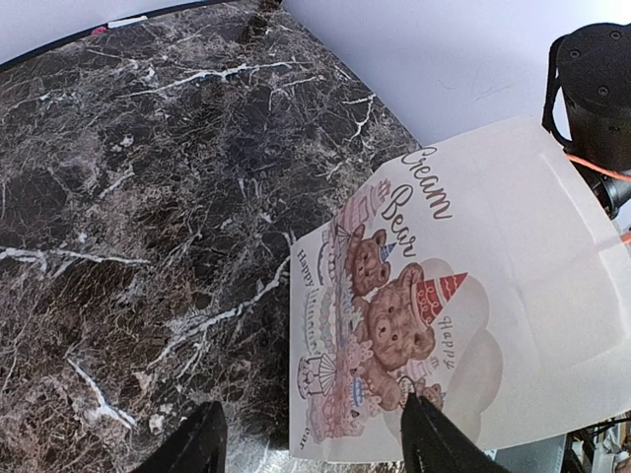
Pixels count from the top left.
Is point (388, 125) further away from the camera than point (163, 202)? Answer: yes
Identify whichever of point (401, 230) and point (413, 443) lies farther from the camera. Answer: point (401, 230)
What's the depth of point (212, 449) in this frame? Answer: 6.6 cm
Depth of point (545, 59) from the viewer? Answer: 44.4 cm
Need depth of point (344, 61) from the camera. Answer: 65.2 cm
